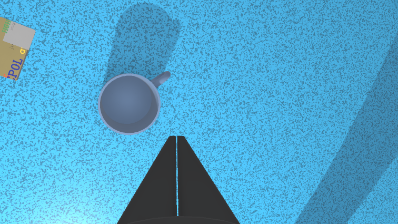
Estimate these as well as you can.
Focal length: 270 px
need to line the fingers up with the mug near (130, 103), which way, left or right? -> left
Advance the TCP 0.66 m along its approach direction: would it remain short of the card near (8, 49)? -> nope
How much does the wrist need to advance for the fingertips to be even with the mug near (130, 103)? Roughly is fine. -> approx. 0.27 m
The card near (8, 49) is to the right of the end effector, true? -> nope
